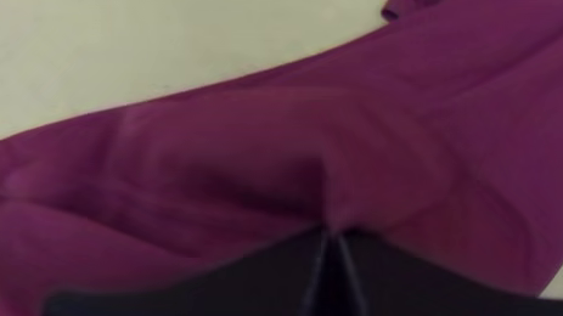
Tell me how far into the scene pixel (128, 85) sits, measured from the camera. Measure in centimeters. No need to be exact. Approximately 23 cm.
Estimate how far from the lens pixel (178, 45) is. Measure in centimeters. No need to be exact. Approximately 24 cm.
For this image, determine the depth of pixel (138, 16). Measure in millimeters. Approximately 250 mm.
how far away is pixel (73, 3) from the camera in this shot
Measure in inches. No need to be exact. Approximately 10 in.
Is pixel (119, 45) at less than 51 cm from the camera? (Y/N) Y.
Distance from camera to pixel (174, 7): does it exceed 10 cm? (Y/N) Y.
